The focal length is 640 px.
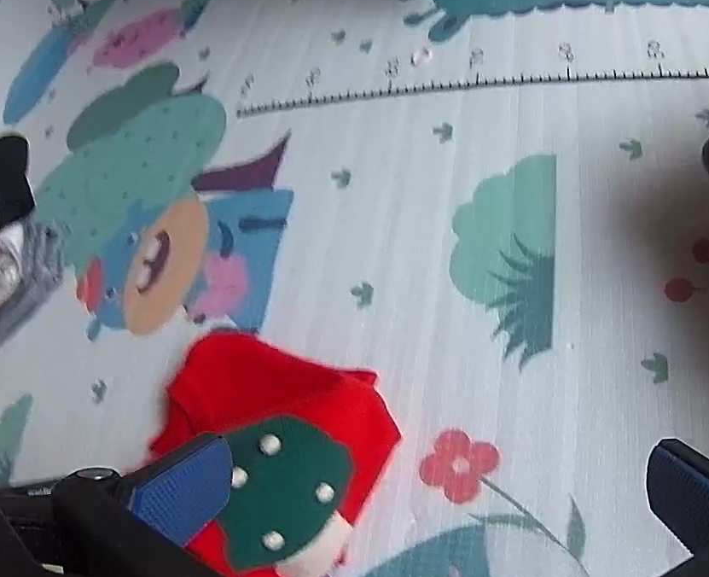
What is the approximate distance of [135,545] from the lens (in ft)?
0.247

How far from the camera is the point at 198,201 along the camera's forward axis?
71.0 centimetres

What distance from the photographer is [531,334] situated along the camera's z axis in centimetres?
49.5

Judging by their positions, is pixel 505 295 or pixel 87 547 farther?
pixel 505 295

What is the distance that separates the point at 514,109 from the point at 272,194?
26.8cm

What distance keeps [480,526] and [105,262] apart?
1.710 ft

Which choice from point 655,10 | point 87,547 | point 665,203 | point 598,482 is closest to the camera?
point 87,547

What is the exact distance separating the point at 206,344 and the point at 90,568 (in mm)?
498

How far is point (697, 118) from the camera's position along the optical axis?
537 millimetres

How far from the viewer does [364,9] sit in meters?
0.793

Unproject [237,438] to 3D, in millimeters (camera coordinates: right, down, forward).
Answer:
(-97, 121, 503)

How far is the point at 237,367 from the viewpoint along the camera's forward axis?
1.779ft

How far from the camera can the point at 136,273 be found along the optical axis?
2.263 feet

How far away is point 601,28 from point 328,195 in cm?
36.1

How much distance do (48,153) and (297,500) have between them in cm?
72.3

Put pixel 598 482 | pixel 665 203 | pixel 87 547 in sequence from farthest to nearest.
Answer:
pixel 665 203
pixel 598 482
pixel 87 547

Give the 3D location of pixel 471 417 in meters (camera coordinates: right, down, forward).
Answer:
(0.089, 0.100, 0.478)

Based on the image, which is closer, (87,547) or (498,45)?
(87,547)

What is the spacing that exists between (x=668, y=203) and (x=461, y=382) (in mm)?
242

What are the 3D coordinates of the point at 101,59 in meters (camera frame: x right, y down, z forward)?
(-0.451, -0.393, 0.998)

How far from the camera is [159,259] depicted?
685mm

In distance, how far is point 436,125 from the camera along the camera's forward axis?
640 millimetres

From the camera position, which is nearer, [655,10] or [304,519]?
[304,519]
